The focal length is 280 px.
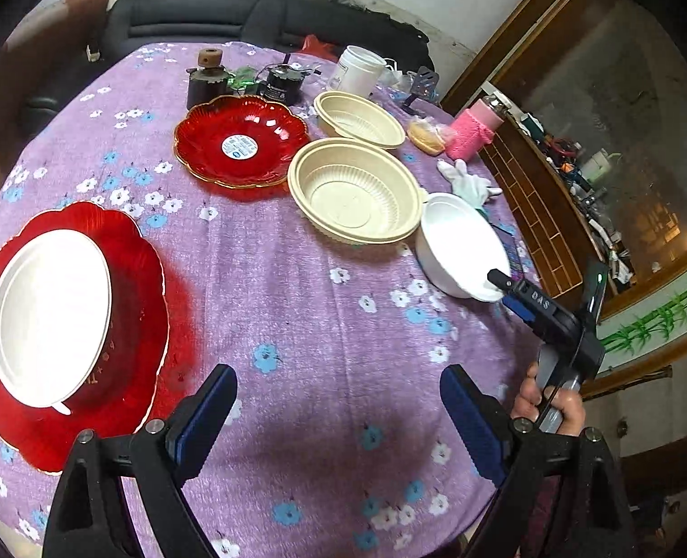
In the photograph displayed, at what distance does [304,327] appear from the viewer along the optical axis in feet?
0.772

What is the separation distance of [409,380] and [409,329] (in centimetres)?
5.4

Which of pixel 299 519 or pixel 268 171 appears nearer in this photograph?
pixel 299 519

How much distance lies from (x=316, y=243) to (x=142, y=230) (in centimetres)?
17.6

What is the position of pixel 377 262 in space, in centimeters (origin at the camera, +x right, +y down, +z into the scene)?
(3.7, -1.8, 30.4)

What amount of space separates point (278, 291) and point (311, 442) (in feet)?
0.430

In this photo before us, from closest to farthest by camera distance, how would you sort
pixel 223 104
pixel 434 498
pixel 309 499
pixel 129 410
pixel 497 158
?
pixel 129 410, pixel 309 499, pixel 434 498, pixel 223 104, pixel 497 158

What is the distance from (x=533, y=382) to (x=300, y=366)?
0.245m

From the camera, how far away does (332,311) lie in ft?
0.833

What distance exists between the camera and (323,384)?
21.8cm

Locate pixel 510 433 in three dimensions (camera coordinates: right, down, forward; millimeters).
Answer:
(52, 47, 64)

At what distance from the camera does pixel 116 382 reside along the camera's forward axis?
0.472ft

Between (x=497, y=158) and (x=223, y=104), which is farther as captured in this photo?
(x=497, y=158)

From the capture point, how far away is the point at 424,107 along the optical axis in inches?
24.21

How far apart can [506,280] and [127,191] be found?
0.428 m

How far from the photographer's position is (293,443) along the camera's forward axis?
185mm

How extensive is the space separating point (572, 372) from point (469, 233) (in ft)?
0.764

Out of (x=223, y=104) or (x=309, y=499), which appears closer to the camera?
(x=309, y=499)

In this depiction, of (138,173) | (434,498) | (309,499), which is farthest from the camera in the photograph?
(138,173)

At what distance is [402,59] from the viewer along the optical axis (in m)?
1.154

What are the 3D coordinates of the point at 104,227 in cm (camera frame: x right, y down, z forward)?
(-18.6, -4.3, 15.5)

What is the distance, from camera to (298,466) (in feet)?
0.581

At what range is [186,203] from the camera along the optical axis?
24.0 cm
